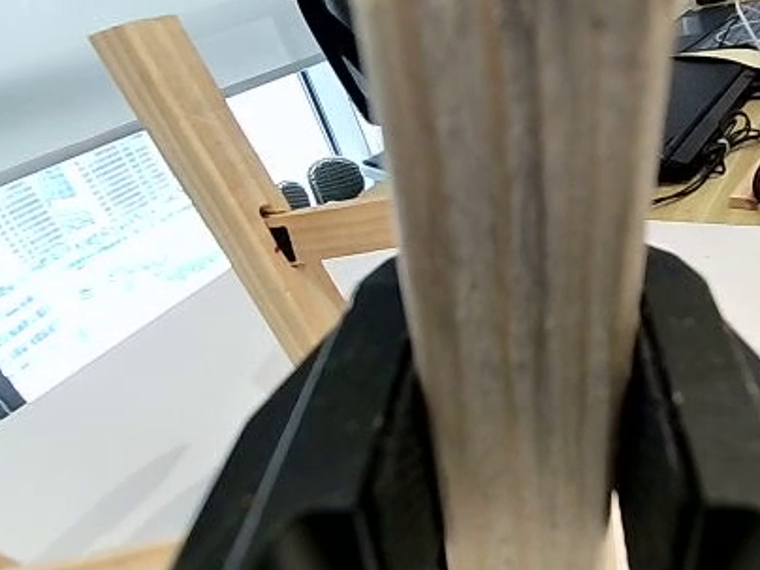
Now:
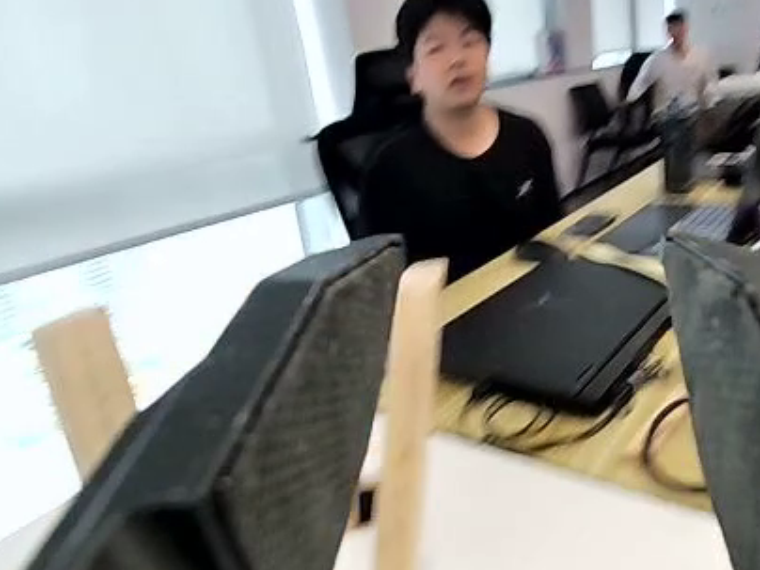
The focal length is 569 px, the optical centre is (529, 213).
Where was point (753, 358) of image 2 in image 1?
on the gripper
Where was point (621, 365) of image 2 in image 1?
[707, 132]
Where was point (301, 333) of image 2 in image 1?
on the gripper
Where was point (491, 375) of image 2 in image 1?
hidden
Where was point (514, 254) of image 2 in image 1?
hidden
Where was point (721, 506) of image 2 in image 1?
on the gripper
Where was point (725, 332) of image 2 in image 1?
on the gripper
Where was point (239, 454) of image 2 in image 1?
on the gripper
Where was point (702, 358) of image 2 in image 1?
on the gripper
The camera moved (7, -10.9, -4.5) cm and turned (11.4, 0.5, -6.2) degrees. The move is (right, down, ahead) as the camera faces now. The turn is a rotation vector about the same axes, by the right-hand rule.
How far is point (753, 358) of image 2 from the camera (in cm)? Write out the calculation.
In image 1: it moves with the camera, so can't triangulate
Estimated depth ≈ 6.6 cm
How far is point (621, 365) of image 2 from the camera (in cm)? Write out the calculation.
In image 1: (707, 132)
Lens distortion: small
With the camera's turn undone = (707, 132) rotated by (-11.4, -0.5, 6.2) degrees = (702, 265)
Disparity in y = 265 − 365 = -100 px
Pixels from centre = 265 − 213 = 52 px
Depth = (focal length × move down − pixels from centre × move ahead) / disparity = (569 × (-10.9) − 52 × (-4.5)) / (-100) = (-6202.1 − (-234)) / (-100) = -5968.1 / (-100) = 59.7 cm
